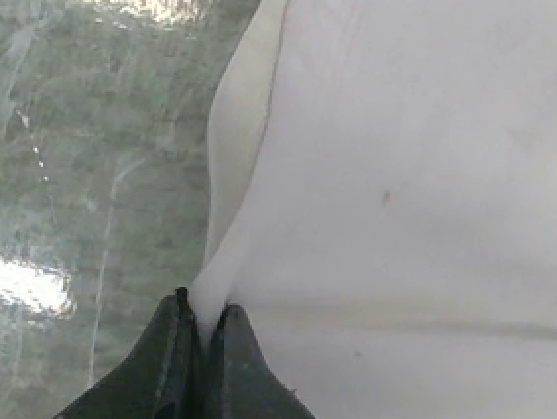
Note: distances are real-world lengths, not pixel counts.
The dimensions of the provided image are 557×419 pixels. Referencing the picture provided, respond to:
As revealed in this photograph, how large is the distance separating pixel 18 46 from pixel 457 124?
124mm

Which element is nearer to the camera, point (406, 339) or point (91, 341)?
point (406, 339)

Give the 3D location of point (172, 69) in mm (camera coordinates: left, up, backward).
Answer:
(31, 41, -226)

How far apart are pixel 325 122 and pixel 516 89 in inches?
1.99

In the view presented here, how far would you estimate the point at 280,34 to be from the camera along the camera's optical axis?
0.20 meters

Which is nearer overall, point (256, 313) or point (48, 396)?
point (256, 313)

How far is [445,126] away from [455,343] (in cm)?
6.1

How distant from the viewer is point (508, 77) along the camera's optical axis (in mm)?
201

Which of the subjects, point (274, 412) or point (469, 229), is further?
point (469, 229)

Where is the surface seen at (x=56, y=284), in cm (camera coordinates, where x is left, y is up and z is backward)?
(6.8, -2.3, -23.1)

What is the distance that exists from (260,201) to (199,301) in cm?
5.8

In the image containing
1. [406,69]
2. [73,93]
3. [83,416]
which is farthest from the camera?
[73,93]

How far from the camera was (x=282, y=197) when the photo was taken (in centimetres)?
19.9

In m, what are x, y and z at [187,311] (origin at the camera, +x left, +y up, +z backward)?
(0.016, -0.018, -0.136)

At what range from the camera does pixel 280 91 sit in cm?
19.6

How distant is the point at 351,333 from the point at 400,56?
0.245ft

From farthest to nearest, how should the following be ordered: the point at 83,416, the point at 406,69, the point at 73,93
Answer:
the point at 73,93 > the point at 406,69 > the point at 83,416

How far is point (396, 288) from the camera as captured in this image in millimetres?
208

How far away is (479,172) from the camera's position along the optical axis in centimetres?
20.5

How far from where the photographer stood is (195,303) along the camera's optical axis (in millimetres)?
141

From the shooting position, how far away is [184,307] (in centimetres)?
13.7

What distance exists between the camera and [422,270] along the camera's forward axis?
208 mm

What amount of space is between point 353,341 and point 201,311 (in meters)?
0.08
